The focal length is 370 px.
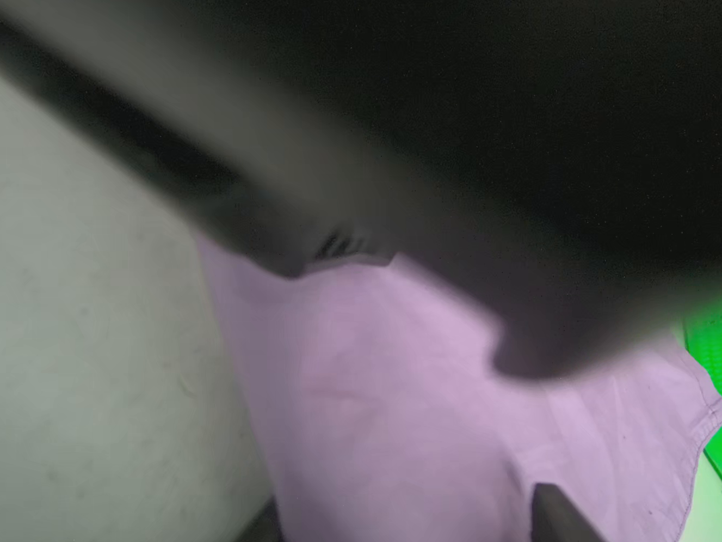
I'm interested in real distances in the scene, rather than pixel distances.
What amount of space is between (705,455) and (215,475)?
0.51m

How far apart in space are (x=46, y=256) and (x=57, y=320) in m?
0.01

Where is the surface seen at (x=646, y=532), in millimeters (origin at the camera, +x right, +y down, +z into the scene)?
(132, 113, 161)

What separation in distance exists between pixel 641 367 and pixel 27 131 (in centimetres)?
28.7

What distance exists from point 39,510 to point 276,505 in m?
0.04

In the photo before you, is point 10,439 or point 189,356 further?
point 189,356

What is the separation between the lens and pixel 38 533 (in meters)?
0.07

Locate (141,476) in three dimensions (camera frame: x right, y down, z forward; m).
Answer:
(-0.047, 0.042, 0.082)

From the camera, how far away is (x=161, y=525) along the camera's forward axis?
3.22 inches

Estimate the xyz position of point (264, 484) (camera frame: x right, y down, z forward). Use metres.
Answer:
(-0.025, 0.052, 0.096)

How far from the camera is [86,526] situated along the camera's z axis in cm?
7.5

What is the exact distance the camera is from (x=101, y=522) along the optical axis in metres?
0.08

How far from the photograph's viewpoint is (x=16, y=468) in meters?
0.07

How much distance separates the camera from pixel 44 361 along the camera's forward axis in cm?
7.6

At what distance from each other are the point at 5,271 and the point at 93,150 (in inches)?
1.19

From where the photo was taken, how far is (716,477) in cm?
38.0

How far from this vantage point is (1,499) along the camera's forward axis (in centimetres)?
6.9

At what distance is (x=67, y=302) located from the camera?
80 mm

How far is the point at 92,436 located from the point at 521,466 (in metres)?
0.13
